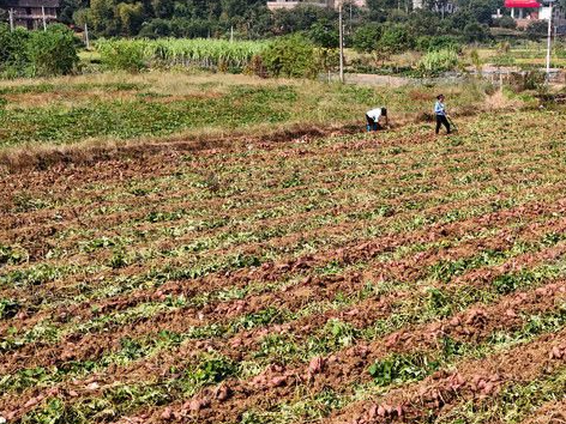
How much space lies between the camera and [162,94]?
39.2 meters

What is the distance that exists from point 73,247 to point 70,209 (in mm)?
2799

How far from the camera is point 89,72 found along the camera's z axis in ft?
169

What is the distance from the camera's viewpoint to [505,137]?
23.9 m

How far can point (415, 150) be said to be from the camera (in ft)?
71.8

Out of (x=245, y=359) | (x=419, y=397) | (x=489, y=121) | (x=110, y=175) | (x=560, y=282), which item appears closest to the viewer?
(x=419, y=397)

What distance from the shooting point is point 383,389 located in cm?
761

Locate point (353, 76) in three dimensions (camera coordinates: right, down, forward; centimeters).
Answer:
(512, -978, 5305)

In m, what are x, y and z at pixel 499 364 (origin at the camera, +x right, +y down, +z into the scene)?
(2.38, 1.69, 7.82)

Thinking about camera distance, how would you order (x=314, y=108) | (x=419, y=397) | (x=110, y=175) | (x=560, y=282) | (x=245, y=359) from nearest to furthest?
(x=419, y=397) < (x=245, y=359) < (x=560, y=282) < (x=110, y=175) < (x=314, y=108)

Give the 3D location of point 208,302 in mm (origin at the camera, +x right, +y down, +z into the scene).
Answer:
(-996, 1250, 10369)

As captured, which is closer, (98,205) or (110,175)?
(98,205)

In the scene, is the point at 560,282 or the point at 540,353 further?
the point at 560,282

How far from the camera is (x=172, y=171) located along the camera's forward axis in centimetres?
1960

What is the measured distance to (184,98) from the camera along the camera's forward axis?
37.8m

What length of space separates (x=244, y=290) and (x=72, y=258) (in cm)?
354

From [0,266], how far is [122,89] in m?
29.8

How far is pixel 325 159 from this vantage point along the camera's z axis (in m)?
20.7

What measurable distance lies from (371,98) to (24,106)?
15778 mm

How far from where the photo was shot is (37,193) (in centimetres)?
1758

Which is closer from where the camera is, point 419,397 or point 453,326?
point 419,397

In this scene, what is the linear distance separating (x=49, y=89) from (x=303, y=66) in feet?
60.1

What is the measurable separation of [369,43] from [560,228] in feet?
227
